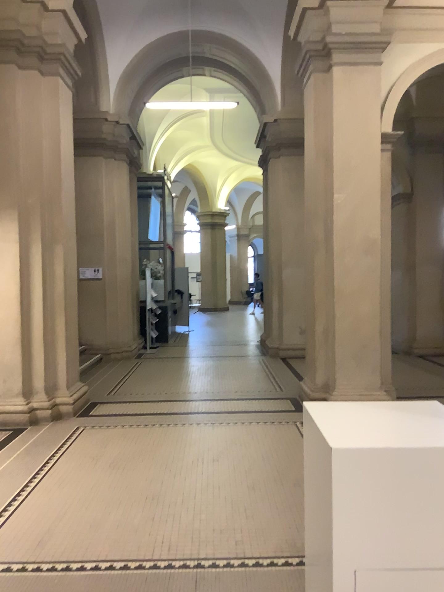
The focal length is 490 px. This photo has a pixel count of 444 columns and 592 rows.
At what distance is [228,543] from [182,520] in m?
0.41

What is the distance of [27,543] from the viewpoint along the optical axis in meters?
2.93

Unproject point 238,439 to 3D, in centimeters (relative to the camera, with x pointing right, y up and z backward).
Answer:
(16, -143, -470)

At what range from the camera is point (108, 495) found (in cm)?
359

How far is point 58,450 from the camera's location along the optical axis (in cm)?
448

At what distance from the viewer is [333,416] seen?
1973 mm

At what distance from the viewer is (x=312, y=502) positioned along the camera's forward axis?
2.03 meters

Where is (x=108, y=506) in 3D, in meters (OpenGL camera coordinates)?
(-0.78, -1.51, -3.41)

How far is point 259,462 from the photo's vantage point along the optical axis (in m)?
4.12

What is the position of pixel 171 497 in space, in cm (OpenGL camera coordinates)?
(-36, -150, -354)

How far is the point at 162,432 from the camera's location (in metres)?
4.98

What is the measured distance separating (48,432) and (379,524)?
13.5 ft

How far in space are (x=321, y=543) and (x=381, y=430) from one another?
0.53 meters

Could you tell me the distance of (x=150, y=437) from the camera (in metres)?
4.85

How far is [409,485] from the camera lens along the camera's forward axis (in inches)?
64.3
